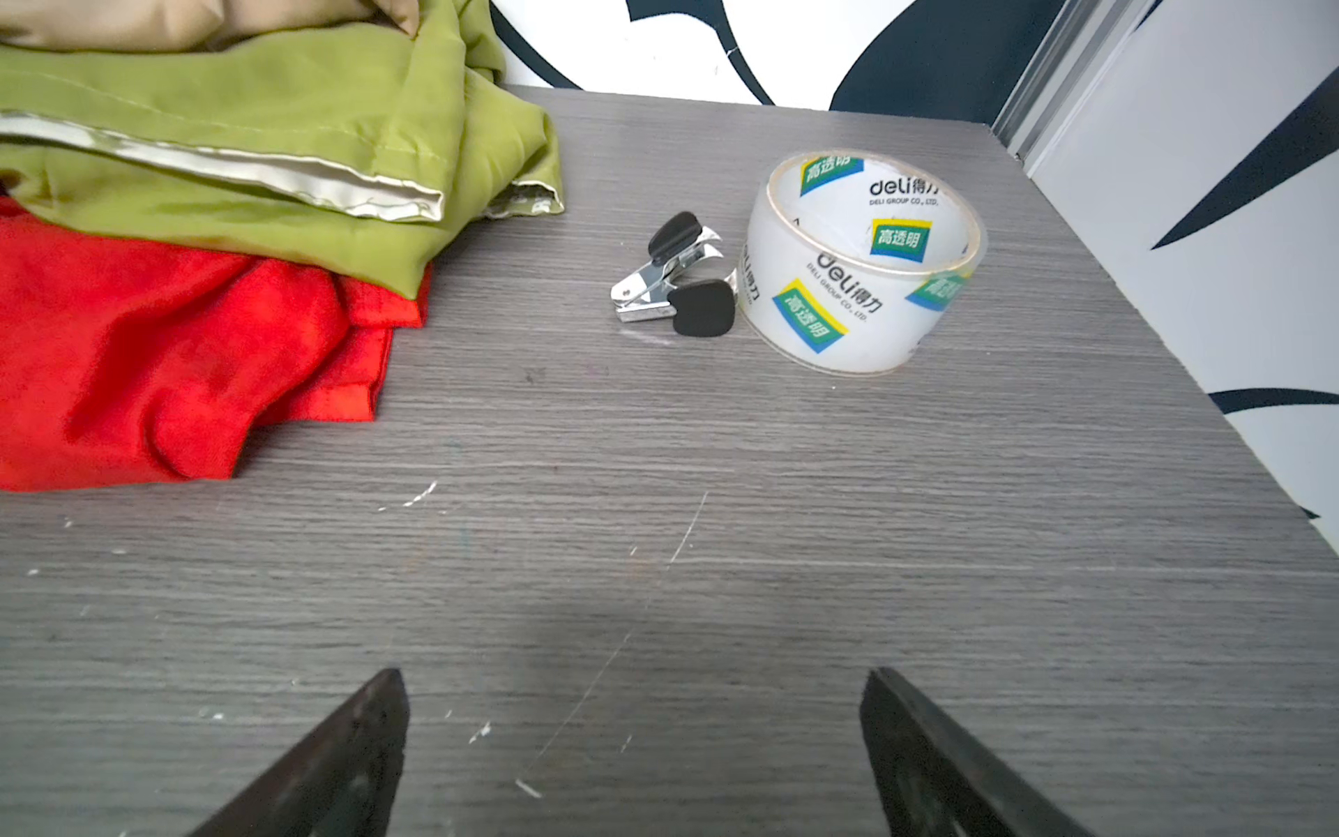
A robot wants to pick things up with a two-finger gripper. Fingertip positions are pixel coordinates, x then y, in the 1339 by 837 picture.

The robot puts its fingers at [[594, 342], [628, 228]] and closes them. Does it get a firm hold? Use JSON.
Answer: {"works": false, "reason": "slips"}

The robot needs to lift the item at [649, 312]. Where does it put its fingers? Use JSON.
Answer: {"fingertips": [[639, 236], [699, 370]]}

